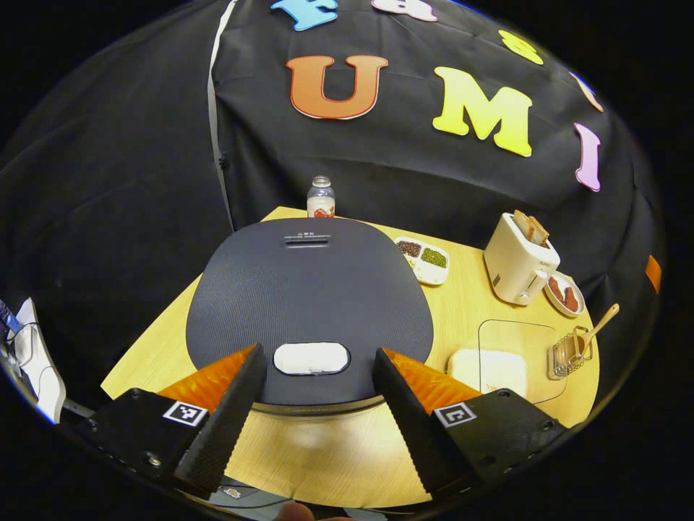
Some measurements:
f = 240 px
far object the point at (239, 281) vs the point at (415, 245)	The point at (415, 245)
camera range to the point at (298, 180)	68.7 cm
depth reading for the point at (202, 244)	74.5 cm
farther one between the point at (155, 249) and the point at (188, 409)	The point at (155, 249)
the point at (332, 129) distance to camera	58.0 cm
